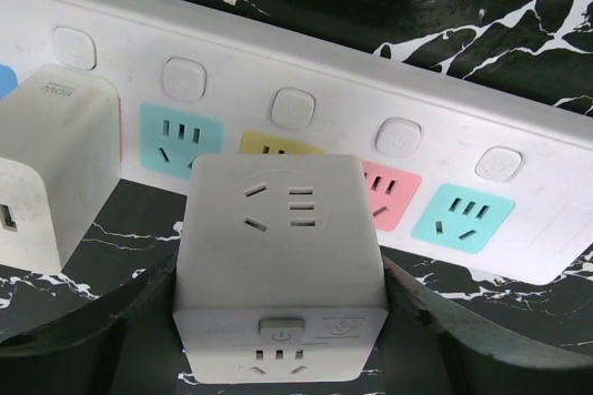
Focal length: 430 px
Prompt: For a person standing where the camera is and facing the same way, which hand, left or right, is nearer to the white power strip?
Response: right

Prompt: To slide the white cube plug until it touches the white power strip, which way, left or right, must the white cube plug be pushed as seen in the image?
Response: right

Prompt: Which way would a fan aimed from the white cube plug at the white charger push the air, right or left as seen by the camera?
Response: left

Prompt: If this photo were printed on thin paper and viewed from the front, which side would the white charger be on, left or right?
Response: left

